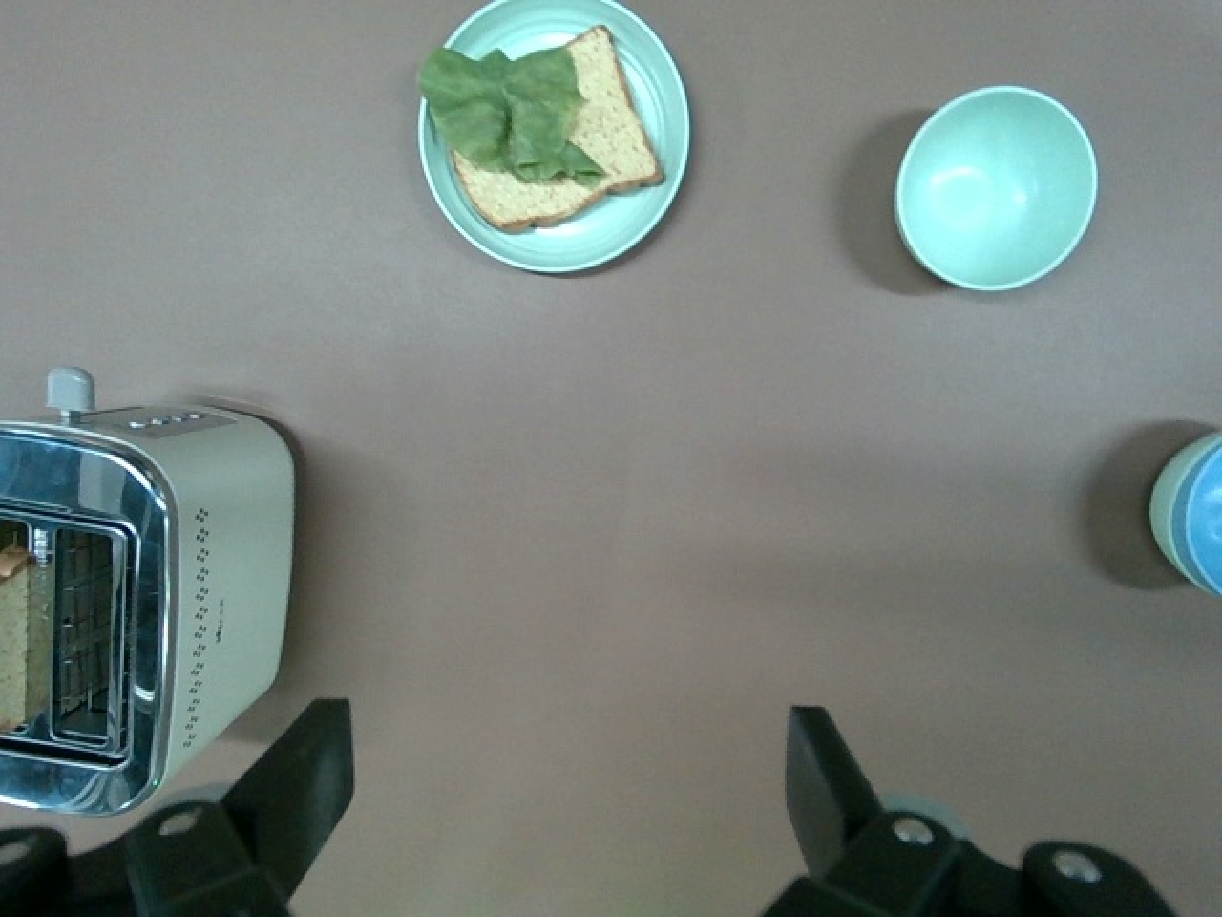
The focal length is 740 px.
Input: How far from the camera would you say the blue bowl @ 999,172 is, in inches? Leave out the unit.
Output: 21.3
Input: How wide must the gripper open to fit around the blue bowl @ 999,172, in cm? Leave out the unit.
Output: 13.4
